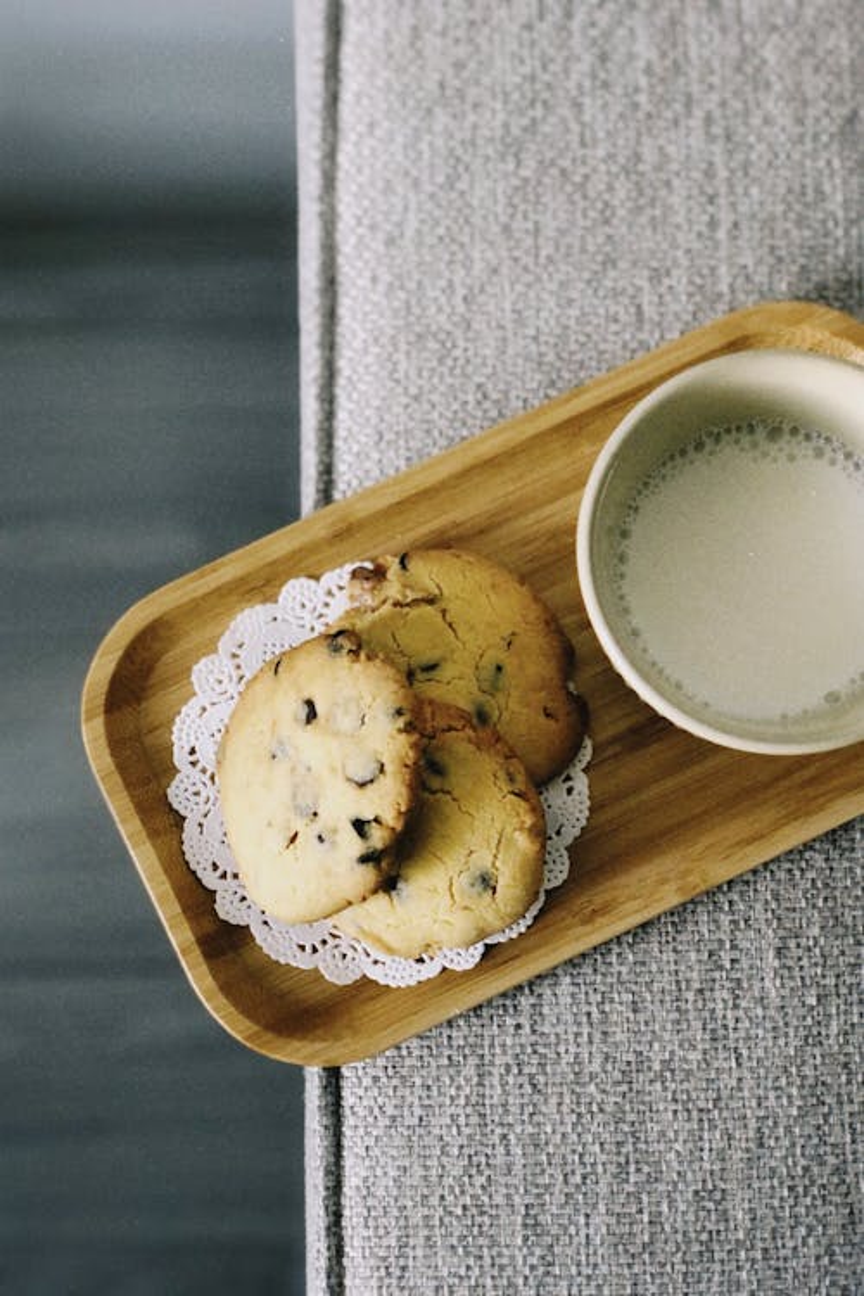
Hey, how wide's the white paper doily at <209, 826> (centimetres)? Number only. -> 10.6
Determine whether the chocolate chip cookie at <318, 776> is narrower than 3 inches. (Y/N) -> Y
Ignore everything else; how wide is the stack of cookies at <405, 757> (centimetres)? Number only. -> 9.6
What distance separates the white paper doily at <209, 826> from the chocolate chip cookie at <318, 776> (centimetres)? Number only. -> 4.6
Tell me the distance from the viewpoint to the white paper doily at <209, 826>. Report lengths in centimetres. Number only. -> 50.6
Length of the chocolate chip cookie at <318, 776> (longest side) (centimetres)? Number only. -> 7.2
